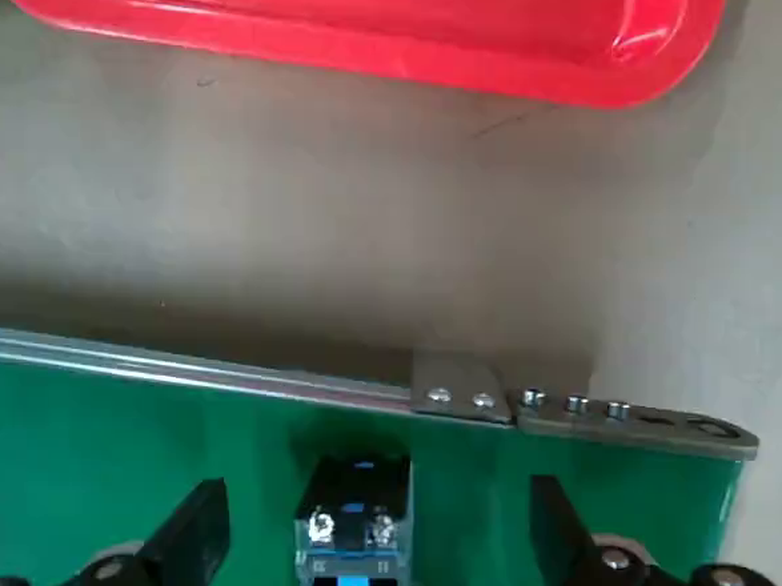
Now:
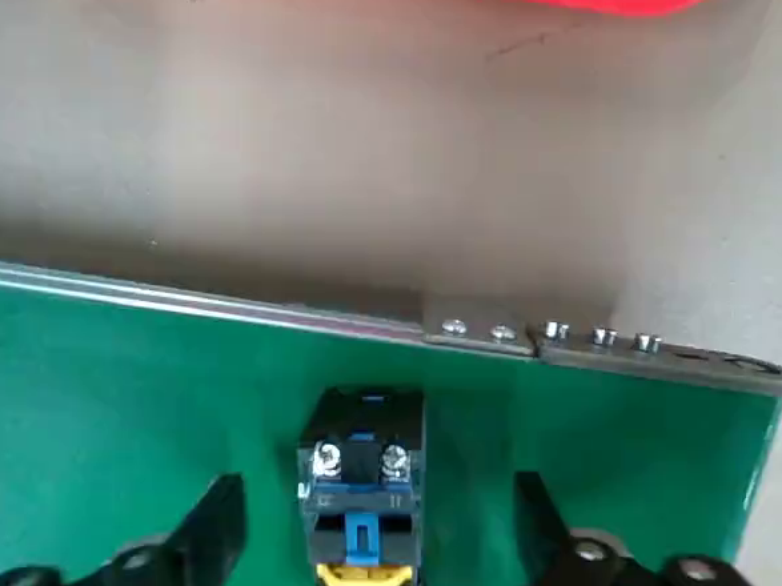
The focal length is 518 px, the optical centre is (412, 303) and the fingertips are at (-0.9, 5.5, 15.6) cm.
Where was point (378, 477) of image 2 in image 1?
[367, 543]
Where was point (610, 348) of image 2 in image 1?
[583, 415]
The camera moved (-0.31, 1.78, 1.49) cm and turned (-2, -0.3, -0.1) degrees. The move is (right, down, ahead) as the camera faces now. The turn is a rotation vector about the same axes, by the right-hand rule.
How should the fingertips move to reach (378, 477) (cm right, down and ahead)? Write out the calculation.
Match in image 1: (367, 543)
Lens distortion: small
Corrected for the turn = (367, 543) rotated by (2, 0.3, 0.1) degrees = (370, 521)
Parallax in y = 521 - 477 = 44 px
Pixels from centre = 521 - 303 = 218 px
Depth = (focal length * move down - pixels from centre * move ahead) / parallax = (518 * 1.78 - 218 * 1.49) / 44 = (922.04 - 324.82) / 44 = 597.22 / 44 = 13.6 cm
Right of the camera = (x - centre x) * depth / focal length = (378 - 412) * 13.6 / 518 = -0.9 cm
Down from the camera = (y - centre y) * depth / focal length = (477 - 303) * 13.6 / 518 = 4.6 cm
From the fingertips = (right, down, depth) - fingertips = (-0.9, 4.6, 13.6) - (-0.9, 5.5, 15.6) = (0.0, -0.9, -2.0) cm
Would the fingertips close on that exact spot? maybe
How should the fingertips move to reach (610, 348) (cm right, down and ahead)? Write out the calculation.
Match in image 1: (583, 415)
Lens distortion: small
Corrected for the turn = (583, 415) rotated by (2, 0.3, 0.1) degrees = (585, 397)
Parallax in y = 397 - 348 = 49 px
Pixels from centre = 397 - 303 = 94 px
Depth = (focal length * move down - pixels from centre * move ahead) / parallax = (518 * 1.78 - 94 * 1.49) / 49 = (922.04 - 140.06) / 49 = 781.98 / 49 = 16.0 cm
Right of the camera = (x - centre x) * depth / focal length = (610 - 412) * 16.0 / 518 = 6.1 cm
Down from the camera = (y - centre y) * depth / focal length = (348 - 303) * 16.0 / 518 = 1.4 cm
From the fingertips = (right, down, depth) - fingertips = (6.1, 1.4, 16.0) - (-0.9, 5.5, 15.6) = (7.0, -4.1, 0.4) cm
Would the fingertips close on that exact spot? no
